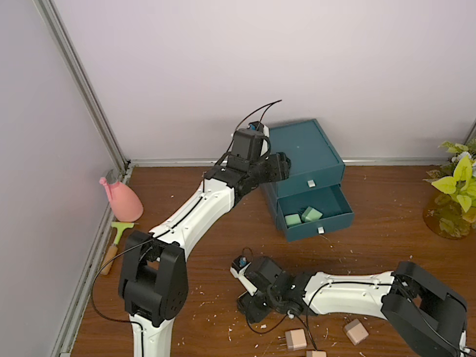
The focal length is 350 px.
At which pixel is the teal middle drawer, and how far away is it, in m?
(338, 217), 0.901 m
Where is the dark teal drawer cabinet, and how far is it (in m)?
(311, 198), 0.918 m
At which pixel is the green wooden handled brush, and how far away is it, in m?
(118, 225), 1.081 m
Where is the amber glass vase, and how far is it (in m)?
(458, 207), 0.799 m
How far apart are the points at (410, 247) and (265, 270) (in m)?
0.519
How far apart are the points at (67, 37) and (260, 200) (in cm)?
69.2
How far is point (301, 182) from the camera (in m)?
0.926
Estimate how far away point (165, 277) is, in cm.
51.8
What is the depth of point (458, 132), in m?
1.162
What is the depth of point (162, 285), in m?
0.522
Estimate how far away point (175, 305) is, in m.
0.553
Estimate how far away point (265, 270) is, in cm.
70.8
